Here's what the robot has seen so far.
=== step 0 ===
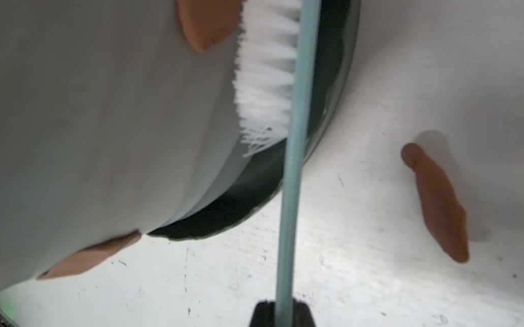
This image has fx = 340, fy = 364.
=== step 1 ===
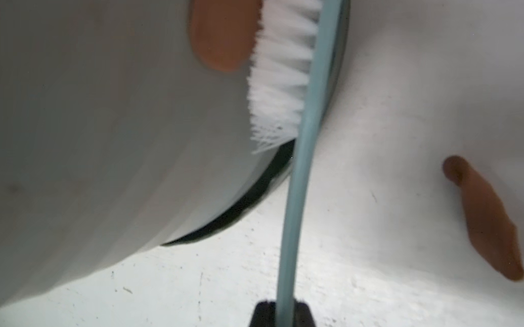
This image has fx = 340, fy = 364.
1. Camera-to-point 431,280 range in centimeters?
About 13.5 centimeters
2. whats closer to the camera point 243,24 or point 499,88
Point 243,24
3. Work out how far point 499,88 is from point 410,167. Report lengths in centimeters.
About 4.0 centimeters
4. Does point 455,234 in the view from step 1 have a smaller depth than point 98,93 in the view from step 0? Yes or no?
No
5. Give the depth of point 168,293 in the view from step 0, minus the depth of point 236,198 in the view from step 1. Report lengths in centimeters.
9.5 centimeters
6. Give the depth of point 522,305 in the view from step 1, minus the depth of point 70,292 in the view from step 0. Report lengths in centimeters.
-17.7 centimeters
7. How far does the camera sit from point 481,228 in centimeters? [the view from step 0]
About 12.2 centimeters
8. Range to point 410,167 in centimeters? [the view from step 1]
About 13.4 centimeters
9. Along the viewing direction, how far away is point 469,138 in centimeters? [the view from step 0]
About 12.0 centimeters
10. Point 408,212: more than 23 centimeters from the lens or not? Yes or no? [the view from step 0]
No
